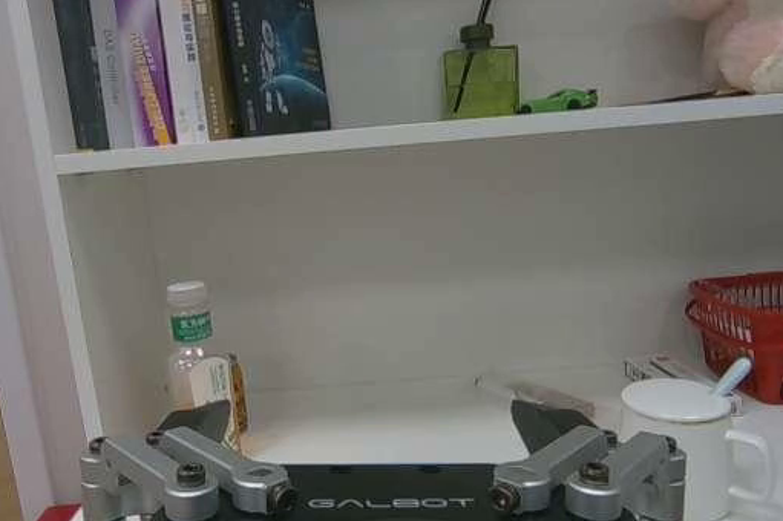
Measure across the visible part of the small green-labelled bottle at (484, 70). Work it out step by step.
Actual size ≈ 8.8 cm
Edges: (445, 72), (518, 69)
Apparent size = sqrt((518 - 445)^2 + (72 - 69)^2) = 73 px
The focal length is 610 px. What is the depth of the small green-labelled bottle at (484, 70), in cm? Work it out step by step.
Distance = focal length * actual size / apparent size = 610 * 8.8 / 73 = 73.5 cm
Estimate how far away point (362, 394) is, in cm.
82.2
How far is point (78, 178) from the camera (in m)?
0.612
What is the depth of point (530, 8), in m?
0.757
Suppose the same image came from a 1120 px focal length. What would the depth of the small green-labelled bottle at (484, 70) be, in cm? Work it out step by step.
Distance = focal length * actual size / apparent size = 1120 * 8.8 / 73 = 135.0 cm
